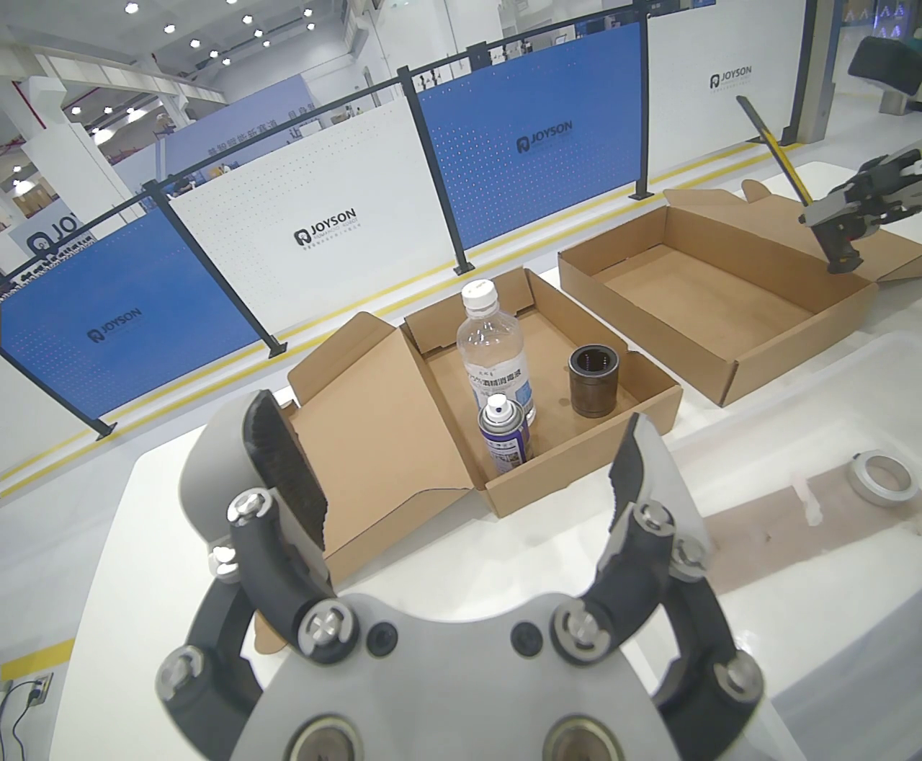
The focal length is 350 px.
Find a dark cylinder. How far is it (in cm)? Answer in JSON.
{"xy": [596, 380], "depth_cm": 35.1}
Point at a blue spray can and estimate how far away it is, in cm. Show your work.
Pixel: (503, 432)
Edges: (484, 439), (528, 422)
Apparent size = √((528 - 484)² + (439 - 422)²) = 47 px
True size ≈ 4.3 cm
Depth = focal length · true size / apparent size = 350 · 4.3 / 47 = 32.0 cm
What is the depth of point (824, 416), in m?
0.32
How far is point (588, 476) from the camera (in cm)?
35.3
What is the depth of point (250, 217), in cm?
198.3
